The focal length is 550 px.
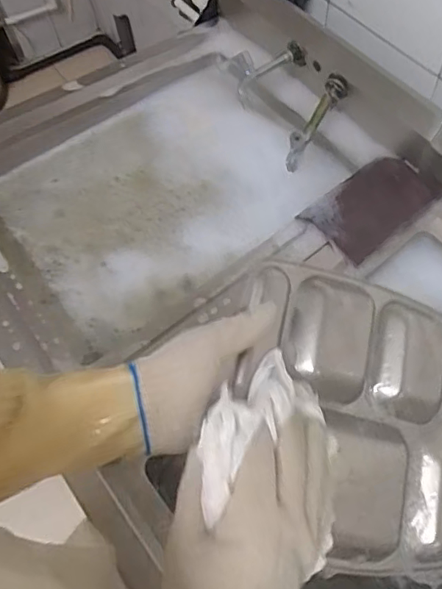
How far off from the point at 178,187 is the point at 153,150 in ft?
0.35

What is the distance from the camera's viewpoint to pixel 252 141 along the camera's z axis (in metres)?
1.03

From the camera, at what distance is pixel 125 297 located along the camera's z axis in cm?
92.6

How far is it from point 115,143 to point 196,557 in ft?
2.67

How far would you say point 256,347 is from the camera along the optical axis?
1.632ft

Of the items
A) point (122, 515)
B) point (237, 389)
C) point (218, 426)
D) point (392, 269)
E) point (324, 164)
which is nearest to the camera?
point (218, 426)

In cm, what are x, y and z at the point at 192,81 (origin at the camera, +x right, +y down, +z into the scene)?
(-6.1, -45.5, 112.1)

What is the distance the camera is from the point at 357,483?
1.713ft

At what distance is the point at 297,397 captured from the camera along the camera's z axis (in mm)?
487

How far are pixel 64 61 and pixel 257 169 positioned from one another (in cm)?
146.6

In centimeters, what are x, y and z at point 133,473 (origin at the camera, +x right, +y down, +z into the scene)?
(-10.7, 22.1, 77.5)

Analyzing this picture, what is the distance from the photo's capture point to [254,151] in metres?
1.02

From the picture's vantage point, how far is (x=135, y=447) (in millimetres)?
474

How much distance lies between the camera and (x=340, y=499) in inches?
20.08

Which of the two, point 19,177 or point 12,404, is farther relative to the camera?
point 19,177

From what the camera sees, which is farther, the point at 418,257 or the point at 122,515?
the point at 418,257

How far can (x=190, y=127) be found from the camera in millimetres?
1077

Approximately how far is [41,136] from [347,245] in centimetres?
58.9

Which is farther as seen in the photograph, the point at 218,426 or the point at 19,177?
the point at 19,177

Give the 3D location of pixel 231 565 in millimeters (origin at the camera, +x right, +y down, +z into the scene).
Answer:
(10, 179, 412)

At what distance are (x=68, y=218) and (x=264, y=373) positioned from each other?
0.62 meters

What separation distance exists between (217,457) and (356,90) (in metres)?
0.80

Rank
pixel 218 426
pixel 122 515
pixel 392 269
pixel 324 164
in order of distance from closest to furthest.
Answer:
pixel 218 426 < pixel 122 515 < pixel 392 269 < pixel 324 164
